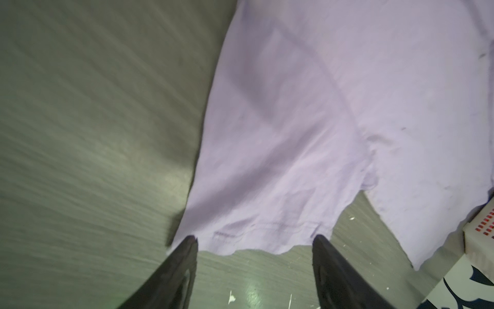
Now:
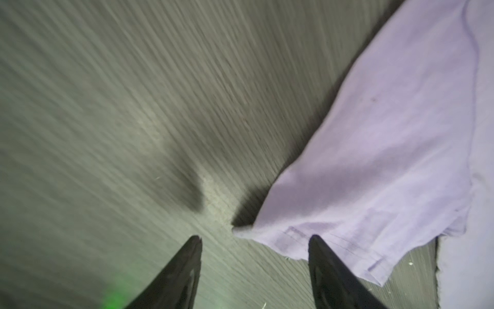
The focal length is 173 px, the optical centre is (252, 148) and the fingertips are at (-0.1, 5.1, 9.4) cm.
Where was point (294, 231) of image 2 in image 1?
[219, 234]
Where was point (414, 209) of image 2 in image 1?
[329, 179]
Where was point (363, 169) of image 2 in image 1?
[259, 169]
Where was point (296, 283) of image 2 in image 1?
[249, 267]
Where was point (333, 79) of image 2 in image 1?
[197, 116]
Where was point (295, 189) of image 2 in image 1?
[207, 204]
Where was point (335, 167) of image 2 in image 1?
[234, 176]
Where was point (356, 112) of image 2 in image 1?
[230, 132]
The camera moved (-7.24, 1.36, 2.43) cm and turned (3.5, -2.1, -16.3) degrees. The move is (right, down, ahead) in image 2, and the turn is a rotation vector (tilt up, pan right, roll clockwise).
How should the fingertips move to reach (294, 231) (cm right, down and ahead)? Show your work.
Match in image 1: (219, 234)
Lens distortion: small
Corrected for the turn = (219, 234) rotated by (-3.5, 2.1, 16.3) degrees = (200, 234)
Parallax in x = 200 − 294 = -94 px
Pixels from centre = 200 − 252 = -52 px
Depth = (focal length × move right − pixels from centre × move ahead) ÷ parallax = (173 × (-7.24) − (-52) × 2.43) ÷ (-94) = (-1252.52 − (-126.36)) ÷ (-94) = -1126.16 ÷ (-94) = 12.0 cm
Right of the camera ≈ 2.9 cm
Down from the camera ≈ 5.4 cm
Offset = (right, down, depth) − fingertips = (2.9, 5.4, 12.0) − (-0.1, 5.1, 9.4) = (3.0, 0.3, 2.6) cm
Is that point where the fingertips would close? no
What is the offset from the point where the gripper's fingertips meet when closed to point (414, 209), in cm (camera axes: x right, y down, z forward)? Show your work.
Match in image 1: (329, 179)
Lens distortion: small
Corrected for the turn = (329, 179) rotated by (-3.5, 2.1, 16.3) degrees = (324, 213)
Parallax in x = 324 − 414 = -90 px
Pixels from centre = 324 − 252 = 72 px
Depth = (focal length × move right − pixels from centre × move ahead) ÷ parallax = (173 × (-7.24) − 72 × 2.43) ÷ (-90) = (-1252.52 − 174.96) ÷ (-90) = -1427.48 ÷ (-90) = 15.9 cm
Right of the camera ≈ 14.8 cm
Down from the camera ≈ 5.2 cm
Offset = (right, down, depth) − fingertips = (14.8, 5.2, 15.9) − (-0.1, 5.1, 9.4) = (14.9, 0.1, 6.5) cm
Is that point where the fingertips would close? no
